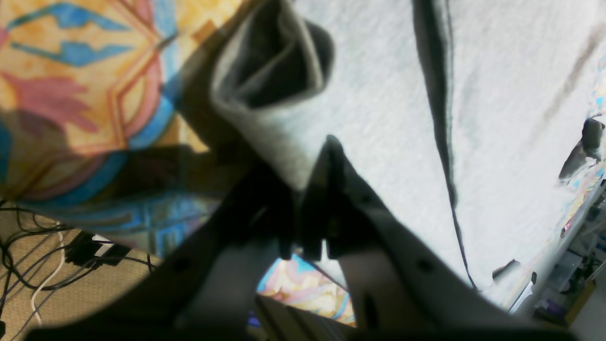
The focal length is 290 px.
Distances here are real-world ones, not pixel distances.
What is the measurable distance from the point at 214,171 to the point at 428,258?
7.6 centimetres

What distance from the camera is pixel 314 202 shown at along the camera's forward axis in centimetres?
9.5

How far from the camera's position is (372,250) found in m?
0.072

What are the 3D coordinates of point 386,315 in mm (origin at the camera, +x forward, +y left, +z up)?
(68, -20, -34)

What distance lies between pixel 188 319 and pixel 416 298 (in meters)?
0.043

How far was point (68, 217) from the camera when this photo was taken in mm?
91

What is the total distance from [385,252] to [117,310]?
54 millimetres

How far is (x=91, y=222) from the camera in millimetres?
94

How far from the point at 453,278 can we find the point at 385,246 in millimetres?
15

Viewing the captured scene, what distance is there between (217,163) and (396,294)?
0.073 m

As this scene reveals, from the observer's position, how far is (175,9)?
3.22 inches

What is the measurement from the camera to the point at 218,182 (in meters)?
0.108

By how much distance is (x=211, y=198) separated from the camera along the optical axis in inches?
4.29

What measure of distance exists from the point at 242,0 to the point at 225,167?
0.055 metres

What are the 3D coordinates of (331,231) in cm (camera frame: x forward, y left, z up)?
(9.5, -0.9, -2.0)

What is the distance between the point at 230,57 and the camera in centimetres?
8.8

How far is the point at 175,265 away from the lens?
63mm

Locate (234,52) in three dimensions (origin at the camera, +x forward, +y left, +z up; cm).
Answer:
(8.7, 2.0, 3.5)
